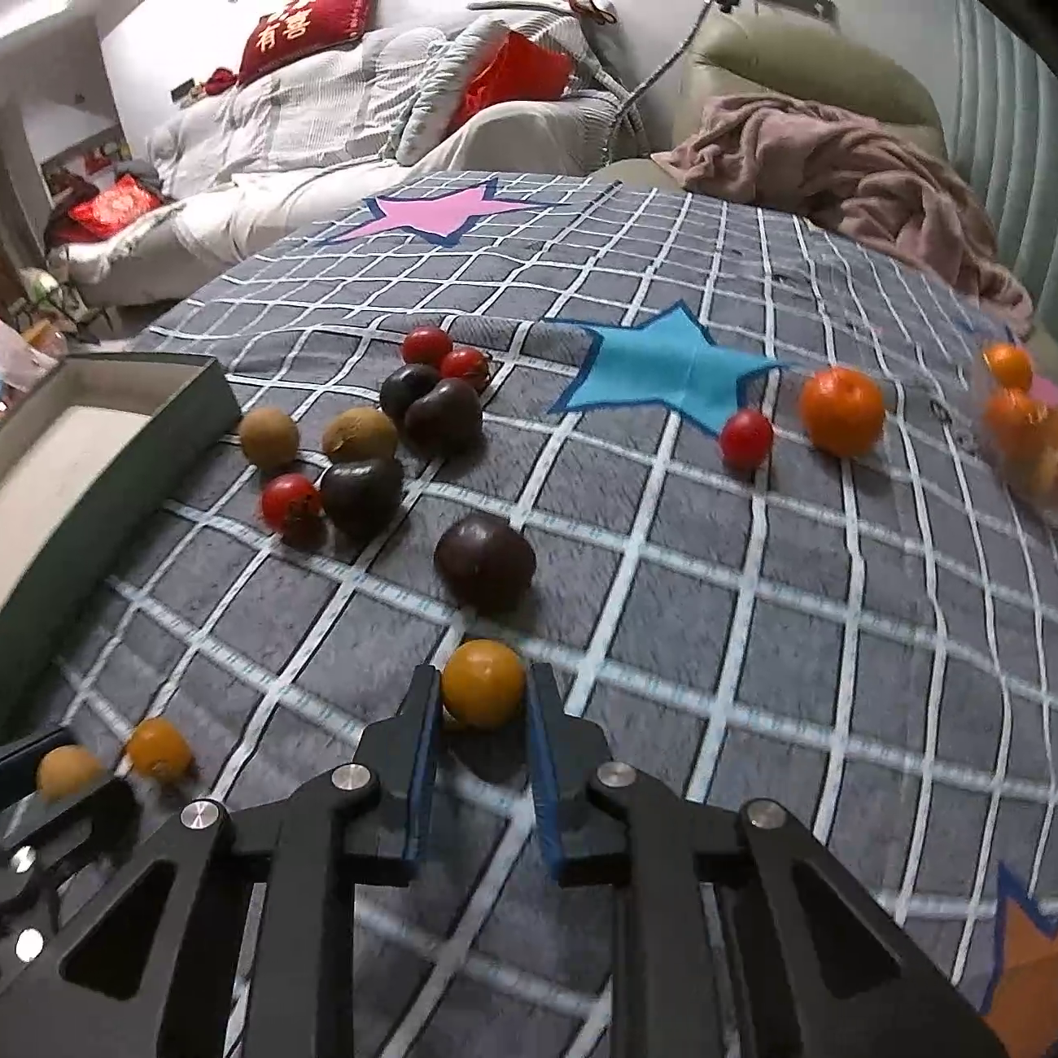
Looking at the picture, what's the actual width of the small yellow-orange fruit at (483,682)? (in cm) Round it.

2

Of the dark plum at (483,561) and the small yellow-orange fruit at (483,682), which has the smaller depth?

small yellow-orange fruit

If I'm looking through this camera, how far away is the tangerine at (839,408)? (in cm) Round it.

15

